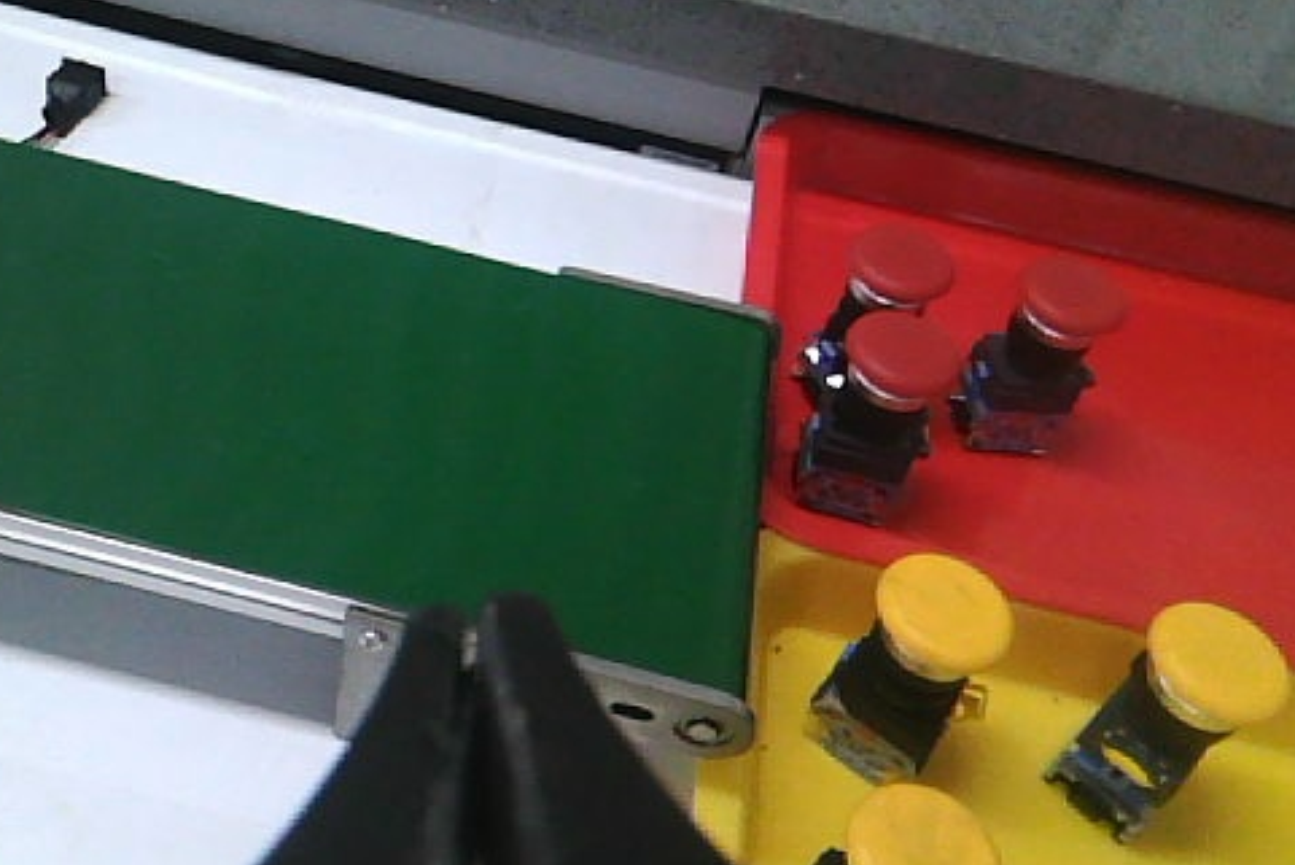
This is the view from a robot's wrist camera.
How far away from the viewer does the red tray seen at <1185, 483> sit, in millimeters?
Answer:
516 millimeters
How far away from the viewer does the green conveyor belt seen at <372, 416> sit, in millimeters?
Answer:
406 millimeters
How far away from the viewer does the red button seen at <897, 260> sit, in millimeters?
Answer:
473 millimeters
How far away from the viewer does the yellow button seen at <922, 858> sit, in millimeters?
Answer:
319 millimeters
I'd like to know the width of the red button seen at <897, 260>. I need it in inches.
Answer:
1.5 inches
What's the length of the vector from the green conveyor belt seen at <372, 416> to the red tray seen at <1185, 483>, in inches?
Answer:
12.9 inches
